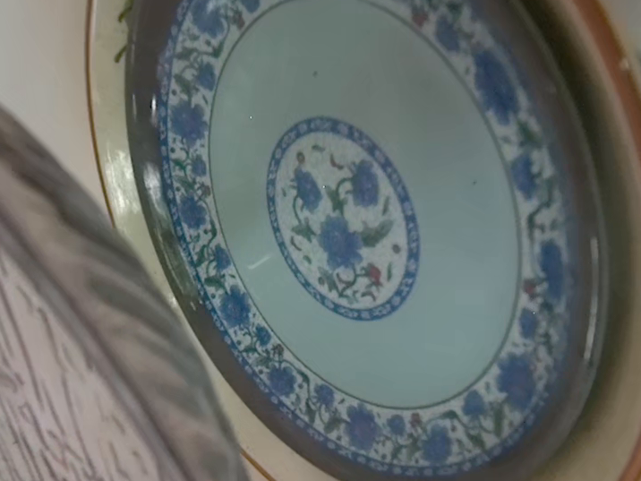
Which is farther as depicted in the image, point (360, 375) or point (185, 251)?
point (185, 251)

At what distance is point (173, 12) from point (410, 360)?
10.9cm

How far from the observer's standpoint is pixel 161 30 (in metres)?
0.173

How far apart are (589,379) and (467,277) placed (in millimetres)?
33

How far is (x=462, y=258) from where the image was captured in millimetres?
141

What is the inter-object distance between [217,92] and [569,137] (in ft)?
0.344

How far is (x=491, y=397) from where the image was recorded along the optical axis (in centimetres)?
14.4

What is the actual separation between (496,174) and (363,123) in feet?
0.115

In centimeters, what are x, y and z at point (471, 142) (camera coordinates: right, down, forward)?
(3.0, -1.8, 13.0)

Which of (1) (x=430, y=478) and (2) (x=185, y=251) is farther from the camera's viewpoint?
(2) (x=185, y=251)

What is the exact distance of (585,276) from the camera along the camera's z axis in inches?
4.55

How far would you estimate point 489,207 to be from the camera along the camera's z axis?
132mm

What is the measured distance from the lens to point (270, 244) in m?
0.189

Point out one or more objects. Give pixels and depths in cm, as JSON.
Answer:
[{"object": "blue-patterned plate", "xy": [346, 198], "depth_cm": 16.2}]

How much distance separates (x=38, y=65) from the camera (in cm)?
18.6

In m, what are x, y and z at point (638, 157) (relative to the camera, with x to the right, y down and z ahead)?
(0.046, -0.011, 0.096)

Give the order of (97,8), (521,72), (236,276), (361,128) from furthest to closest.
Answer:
(236,276) → (97,8) → (361,128) → (521,72)

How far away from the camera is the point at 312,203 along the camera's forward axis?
0.170m
